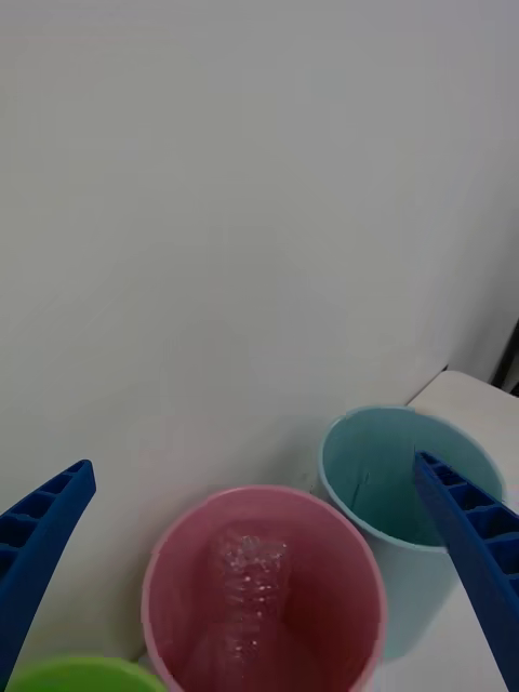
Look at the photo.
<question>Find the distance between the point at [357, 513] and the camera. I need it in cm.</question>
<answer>~51.8 centimetres</answer>
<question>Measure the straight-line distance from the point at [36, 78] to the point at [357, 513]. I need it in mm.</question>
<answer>~512 millimetres</answer>
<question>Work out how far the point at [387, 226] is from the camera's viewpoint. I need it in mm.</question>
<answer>~467 millimetres</answer>
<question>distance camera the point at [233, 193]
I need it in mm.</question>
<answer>~294 millimetres</answer>
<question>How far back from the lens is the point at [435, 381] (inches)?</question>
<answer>~33.3 inches</answer>
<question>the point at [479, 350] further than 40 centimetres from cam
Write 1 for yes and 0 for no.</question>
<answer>1</answer>
